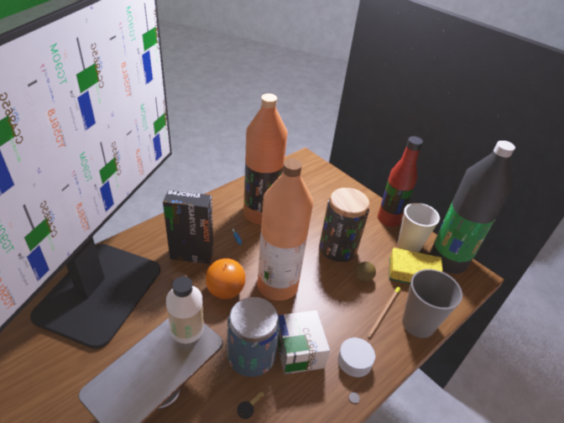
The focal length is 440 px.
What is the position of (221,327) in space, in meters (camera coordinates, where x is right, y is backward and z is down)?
(-0.115, -0.844, 0.223)

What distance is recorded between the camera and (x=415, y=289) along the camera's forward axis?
0.87 m

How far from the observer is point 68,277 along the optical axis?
88.7 centimetres

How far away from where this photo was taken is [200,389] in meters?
0.75

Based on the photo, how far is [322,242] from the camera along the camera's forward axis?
0.99 m

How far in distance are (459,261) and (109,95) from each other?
2.539ft

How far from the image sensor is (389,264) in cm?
100.3

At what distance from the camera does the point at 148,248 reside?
97.7 centimetres

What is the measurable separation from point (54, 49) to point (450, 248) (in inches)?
32.25

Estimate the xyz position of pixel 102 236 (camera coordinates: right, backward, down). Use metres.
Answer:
(-0.782, -1.909, 0.109)

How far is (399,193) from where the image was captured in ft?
3.37

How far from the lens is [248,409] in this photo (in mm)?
732

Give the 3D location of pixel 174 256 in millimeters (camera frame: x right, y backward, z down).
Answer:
(-231, -950, 97)

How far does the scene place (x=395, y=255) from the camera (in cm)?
97.7

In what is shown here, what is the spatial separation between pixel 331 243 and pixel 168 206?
13.89 inches
